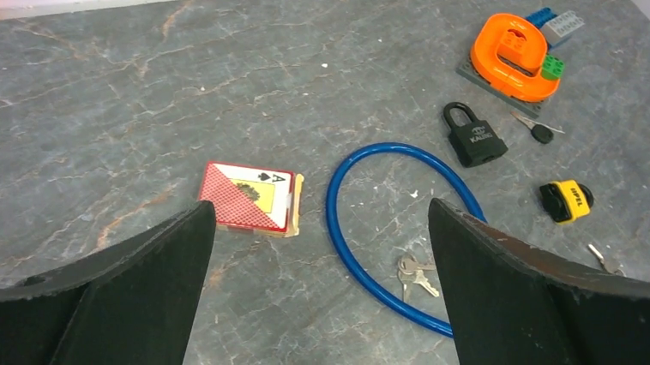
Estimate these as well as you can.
- range to the yellow-and-black padlock at pixel (568, 200): 424 mm.
- tool tip to the small key at pixel (608, 261) along axis: 100 mm.
- the yellow-and-black padlock at pixel (568, 200) horizontal offset from tool tip: 283 mm to the right.
- the black padlock at pixel (478, 146) sideways correction: 186 mm to the right.
- the black padlock at pixel (478, 146) forward distance from tips along the tool axis: 209 mm.
